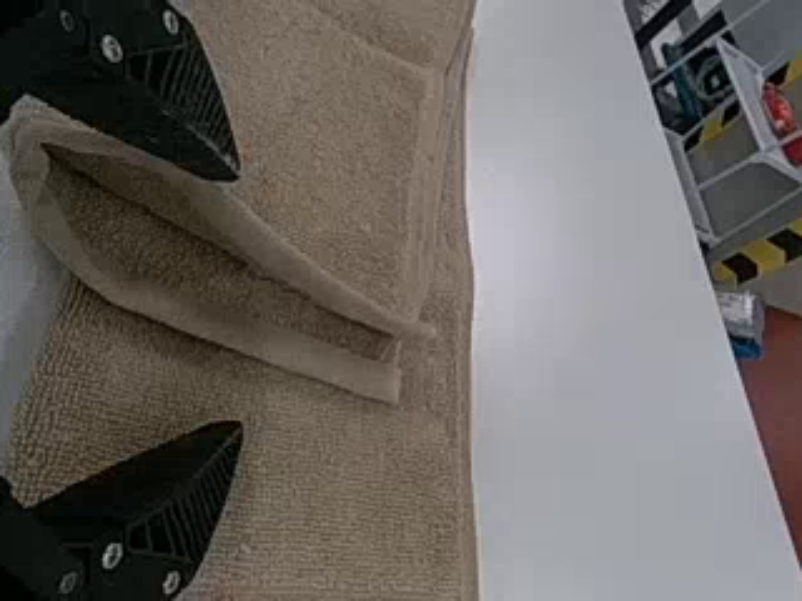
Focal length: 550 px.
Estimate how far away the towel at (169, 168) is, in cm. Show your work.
Actual size ≈ 17.7 cm
Opposite edges: (11, 149), (436, 202)
Apparent size = √((436 − 11)² + (202 − 149)²) = 428 px
Depth = focal length × actual size ÷ apparent size = 550 × 17.7 ÷ 428 = 22.7 cm
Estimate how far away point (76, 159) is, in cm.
18.9
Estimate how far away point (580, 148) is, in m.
0.42
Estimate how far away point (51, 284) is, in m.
0.19
